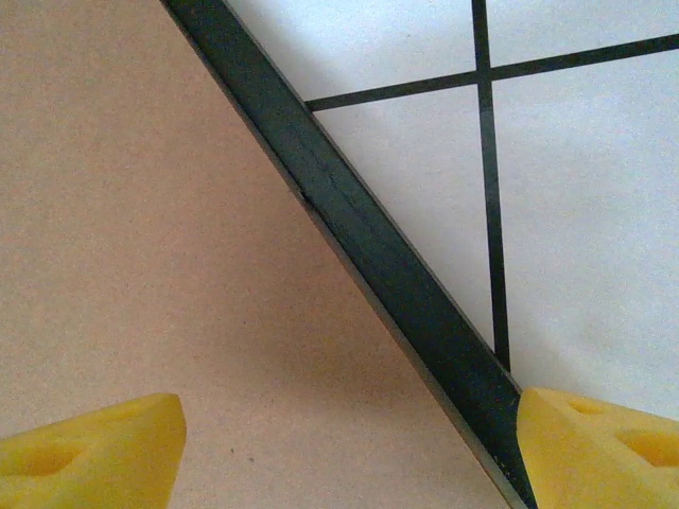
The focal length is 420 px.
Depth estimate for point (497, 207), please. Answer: 11.9 centimetres
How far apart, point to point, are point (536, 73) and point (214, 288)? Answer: 11.7 centimetres
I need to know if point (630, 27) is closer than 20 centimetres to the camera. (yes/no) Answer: yes
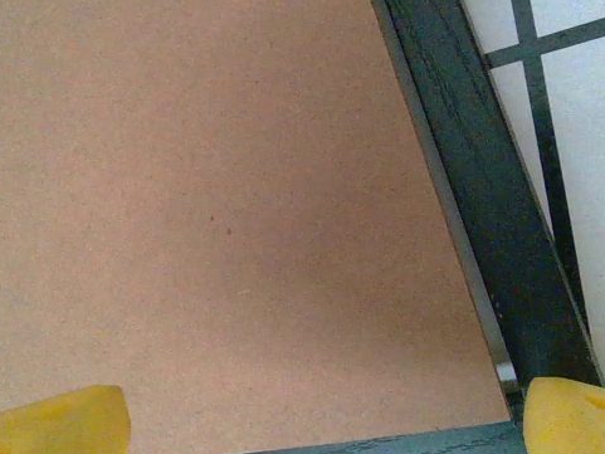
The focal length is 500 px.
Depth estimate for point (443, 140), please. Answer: 11.7 centimetres
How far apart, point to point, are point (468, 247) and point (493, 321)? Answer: 1.8 centimetres
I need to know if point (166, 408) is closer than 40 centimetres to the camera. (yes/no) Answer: yes
